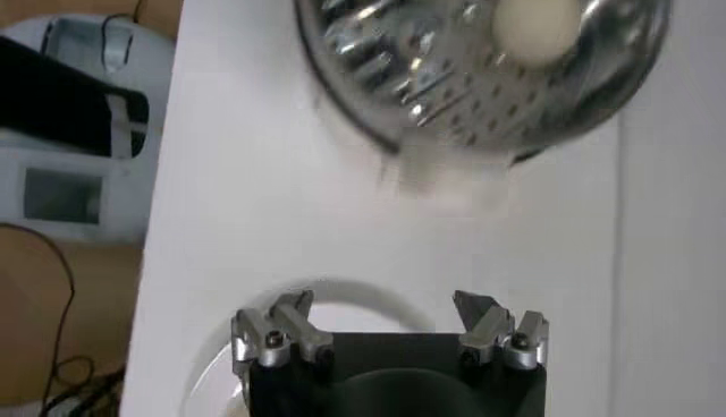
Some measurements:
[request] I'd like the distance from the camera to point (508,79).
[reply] About 13.3 inches
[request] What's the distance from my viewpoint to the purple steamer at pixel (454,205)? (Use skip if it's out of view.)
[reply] skip
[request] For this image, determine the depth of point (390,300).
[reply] About 18.0 inches
